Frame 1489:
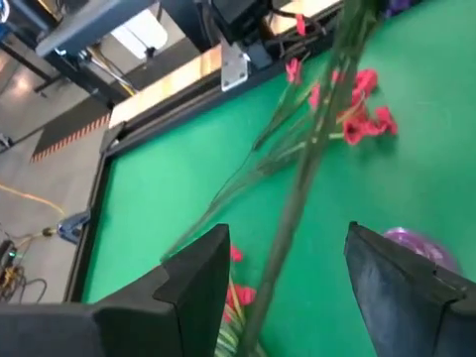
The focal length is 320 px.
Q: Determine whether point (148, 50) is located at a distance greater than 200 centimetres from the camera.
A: Yes
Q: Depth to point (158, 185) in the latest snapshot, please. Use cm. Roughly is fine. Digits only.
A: 53
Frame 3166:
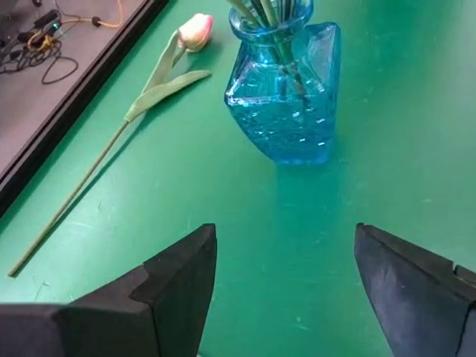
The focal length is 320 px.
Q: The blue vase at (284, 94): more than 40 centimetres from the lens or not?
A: No
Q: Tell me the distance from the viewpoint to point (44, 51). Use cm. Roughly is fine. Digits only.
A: 236
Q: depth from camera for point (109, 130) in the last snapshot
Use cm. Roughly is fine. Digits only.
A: 36
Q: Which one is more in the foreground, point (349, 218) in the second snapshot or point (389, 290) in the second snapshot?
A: point (389, 290) in the second snapshot
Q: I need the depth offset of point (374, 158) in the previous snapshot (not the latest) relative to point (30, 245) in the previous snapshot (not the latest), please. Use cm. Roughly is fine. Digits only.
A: -215
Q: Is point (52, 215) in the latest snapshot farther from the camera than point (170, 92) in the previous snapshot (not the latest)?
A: No
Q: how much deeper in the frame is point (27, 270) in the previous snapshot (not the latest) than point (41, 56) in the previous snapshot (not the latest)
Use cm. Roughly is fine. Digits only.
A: 151
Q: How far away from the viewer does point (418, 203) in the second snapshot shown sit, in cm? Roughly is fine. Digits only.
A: 22
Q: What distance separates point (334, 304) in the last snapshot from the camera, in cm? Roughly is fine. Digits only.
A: 20
